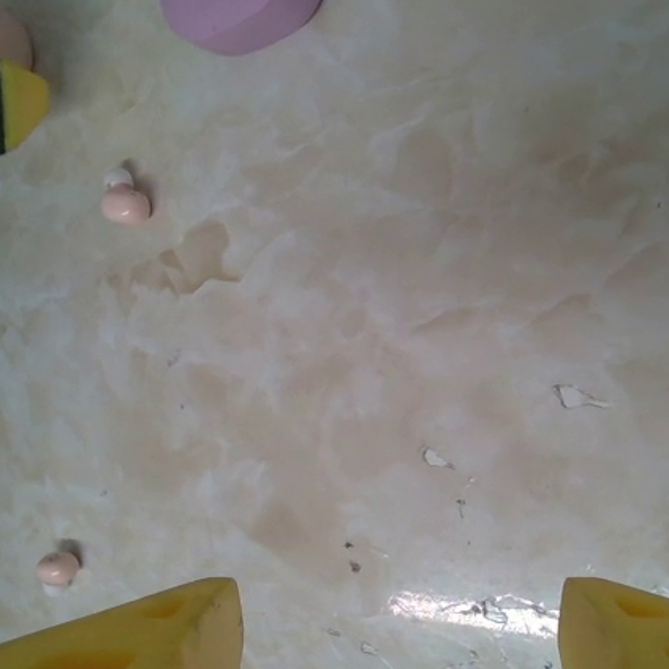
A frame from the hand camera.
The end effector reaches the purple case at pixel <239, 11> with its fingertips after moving 0.052 m to the left, 0.092 m up and 0.169 m forward.
